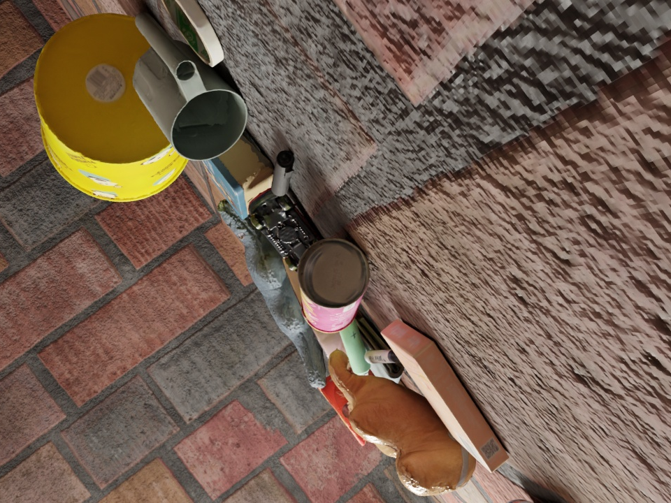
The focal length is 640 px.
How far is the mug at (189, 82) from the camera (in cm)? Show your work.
Edges: (135, 19), (246, 126)
Physical span across the view ~ 15.3 cm
Span in the image = sqrt((246 - 135)**2 + (126 - 19)**2) = 154 px
Depth = focal length * physical span / span in the image = 640 * 15.3 / 154 = 63.6 cm
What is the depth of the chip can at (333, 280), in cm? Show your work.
Edges: (331, 238), (331, 333)
Physical span across the view ~ 10.5 cm
Span in the image = 333 - 238 = 95 px
Depth = focal length * physical span / span in the image = 640 * 10.5 / 95 = 70.7 cm
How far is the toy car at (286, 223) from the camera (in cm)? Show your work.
Edges: (257, 196), (307, 249)
Physical span across the view ~ 8.7 cm
Span in the image = sqrt((307 - 257)**2 + (249 - 196)**2) = 73 px
Depth = focal length * physical span / span in the image = 640 * 8.7 / 73 = 76.3 cm
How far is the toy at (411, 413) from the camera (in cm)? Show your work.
Edges: (332, 352), (456, 489)
Physical span across the view ~ 23.2 cm
Span in the image = sqrt((456 - 332)**2 + (489 - 352)**2) = 185 px
Depth = focal length * physical span / span in the image = 640 * 23.2 / 185 = 80.3 cm
